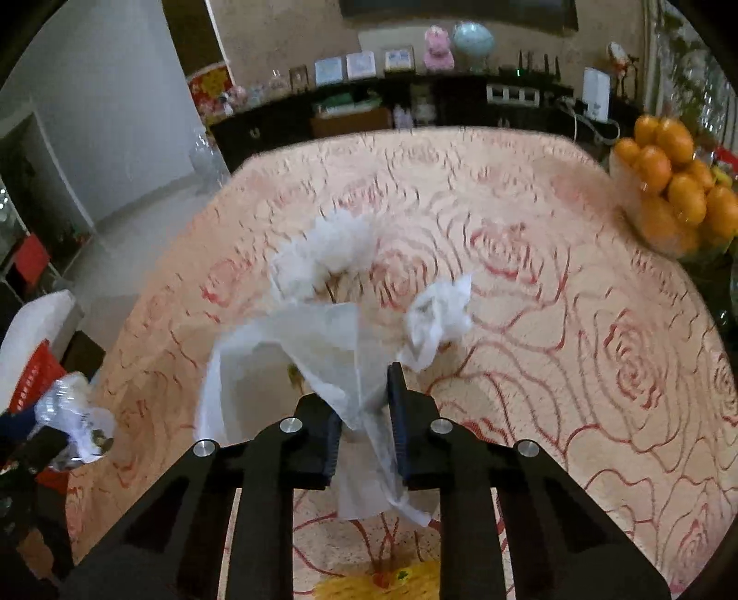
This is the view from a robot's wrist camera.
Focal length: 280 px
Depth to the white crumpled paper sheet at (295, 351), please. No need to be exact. 11 cm.
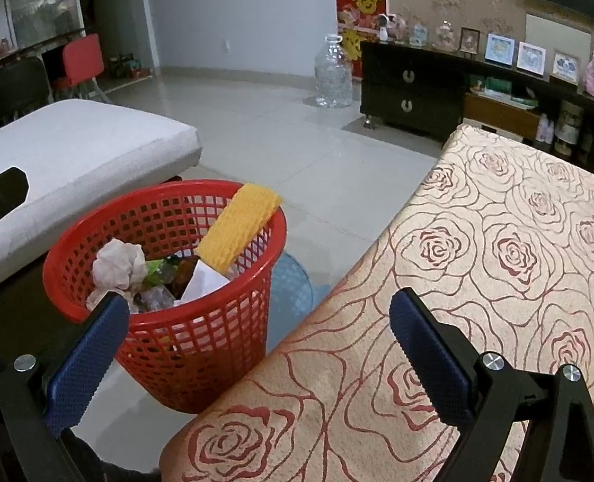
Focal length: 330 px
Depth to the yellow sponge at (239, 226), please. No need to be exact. 26 cm.
